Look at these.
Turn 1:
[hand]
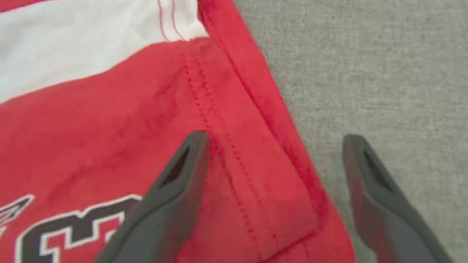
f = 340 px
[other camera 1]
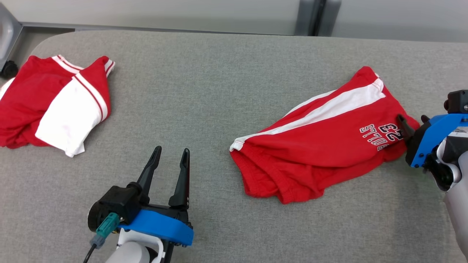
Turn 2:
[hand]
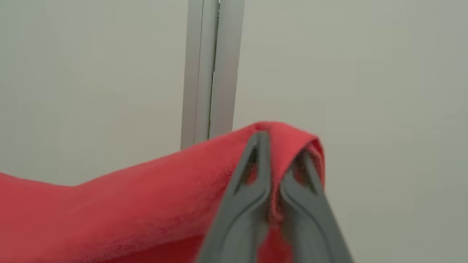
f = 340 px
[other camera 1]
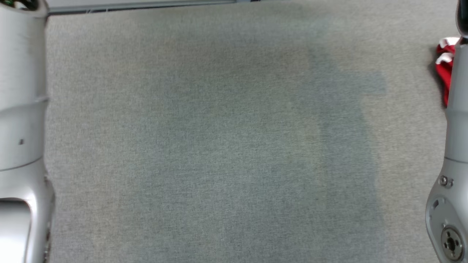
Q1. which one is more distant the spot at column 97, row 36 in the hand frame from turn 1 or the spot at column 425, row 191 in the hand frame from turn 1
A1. the spot at column 97, row 36 in the hand frame from turn 1

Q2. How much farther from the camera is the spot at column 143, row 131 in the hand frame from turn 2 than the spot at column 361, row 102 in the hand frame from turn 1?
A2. 382mm

